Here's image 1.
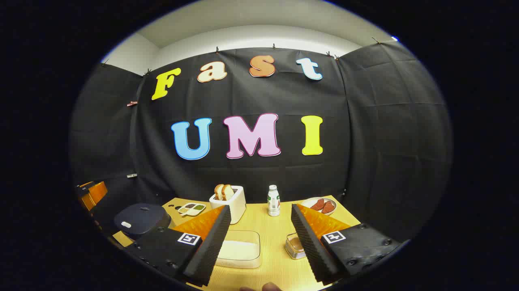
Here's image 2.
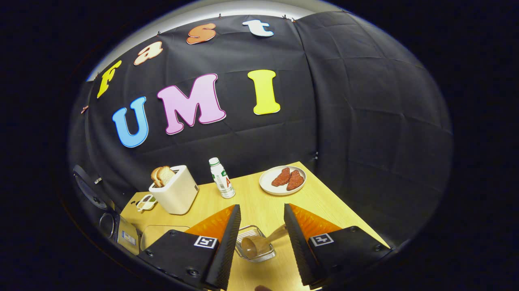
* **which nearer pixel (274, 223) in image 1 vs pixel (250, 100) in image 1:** pixel (274, 223) in image 1
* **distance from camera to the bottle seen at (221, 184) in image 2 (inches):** 18.6
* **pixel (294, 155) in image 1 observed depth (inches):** 34.5
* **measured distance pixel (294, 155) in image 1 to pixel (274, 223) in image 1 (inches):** 20.6
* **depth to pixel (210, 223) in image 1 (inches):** 3.7
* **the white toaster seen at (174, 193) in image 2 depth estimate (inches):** 14.9
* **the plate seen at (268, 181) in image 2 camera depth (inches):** 21.9
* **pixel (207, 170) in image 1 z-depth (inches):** 32.8
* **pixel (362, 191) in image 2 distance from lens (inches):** 23.5
